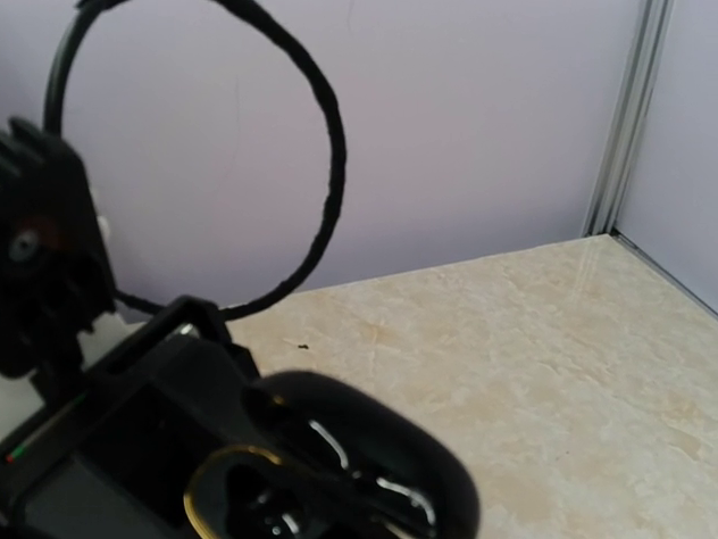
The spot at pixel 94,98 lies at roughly 19.4in from the camera.
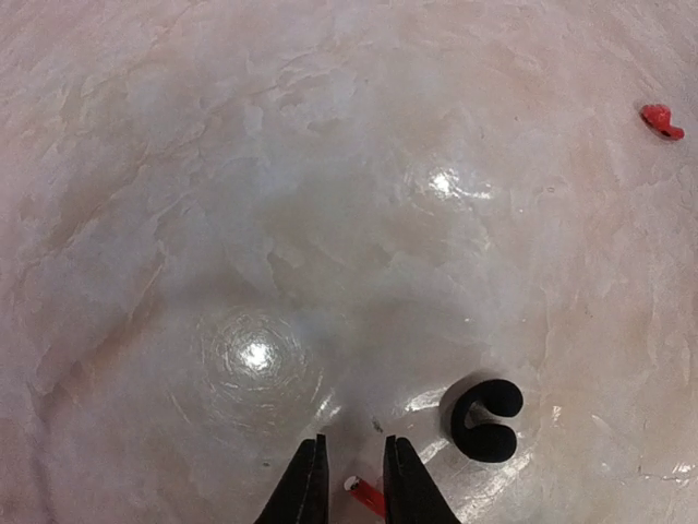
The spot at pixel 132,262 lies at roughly 4.8in from the camera.
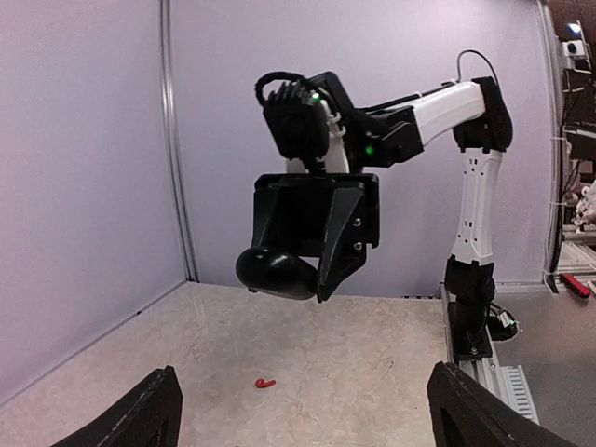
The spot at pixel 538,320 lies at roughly 20.8in from the camera.
